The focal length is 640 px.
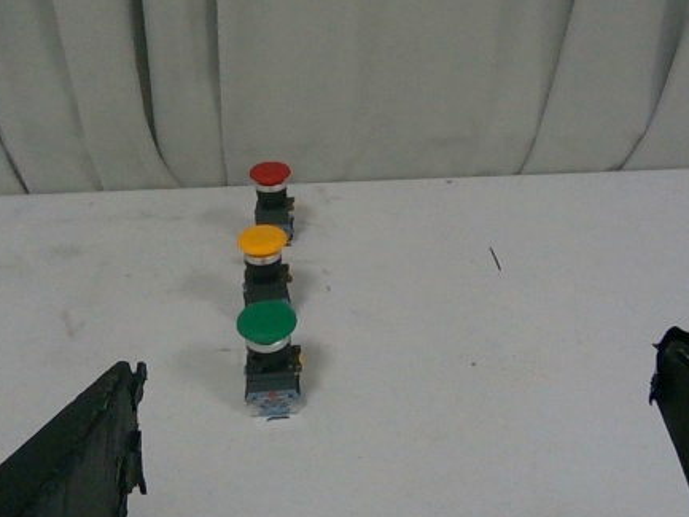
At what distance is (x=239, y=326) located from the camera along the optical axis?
0.399 m

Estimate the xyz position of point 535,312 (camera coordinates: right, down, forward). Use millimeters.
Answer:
(156, 44, 528)

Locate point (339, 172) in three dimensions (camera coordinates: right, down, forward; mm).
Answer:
(-6, -97, 707)

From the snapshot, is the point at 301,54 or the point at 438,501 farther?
the point at 301,54

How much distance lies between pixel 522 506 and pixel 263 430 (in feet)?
0.550

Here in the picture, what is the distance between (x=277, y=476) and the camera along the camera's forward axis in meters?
0.398

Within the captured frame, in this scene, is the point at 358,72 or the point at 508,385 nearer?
the point at 508,385

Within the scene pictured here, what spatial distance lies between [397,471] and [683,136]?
1.715 feet

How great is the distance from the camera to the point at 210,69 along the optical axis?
616mm

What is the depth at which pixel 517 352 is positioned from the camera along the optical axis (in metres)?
0.490

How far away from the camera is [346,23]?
58.7cm

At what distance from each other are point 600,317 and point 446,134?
0.258 meters

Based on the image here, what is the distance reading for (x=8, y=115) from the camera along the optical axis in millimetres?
631

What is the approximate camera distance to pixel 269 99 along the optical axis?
0.636 meters

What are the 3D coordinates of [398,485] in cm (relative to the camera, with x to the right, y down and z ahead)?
(3.2, 13.7, 39.2)

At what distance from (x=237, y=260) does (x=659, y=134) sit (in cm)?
47.4

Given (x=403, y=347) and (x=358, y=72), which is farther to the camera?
(x=358, y=72)

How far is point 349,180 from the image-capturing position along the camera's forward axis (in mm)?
716

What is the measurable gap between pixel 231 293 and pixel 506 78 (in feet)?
1.145

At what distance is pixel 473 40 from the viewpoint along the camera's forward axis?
60.6cm

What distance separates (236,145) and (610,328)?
0.406 meters

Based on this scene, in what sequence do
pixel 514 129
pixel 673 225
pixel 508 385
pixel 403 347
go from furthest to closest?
1. pixel 514 129
2. pixel 673 225
3. pixel 403 347
4. pixel 508 385

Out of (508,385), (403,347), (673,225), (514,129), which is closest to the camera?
(508,385)
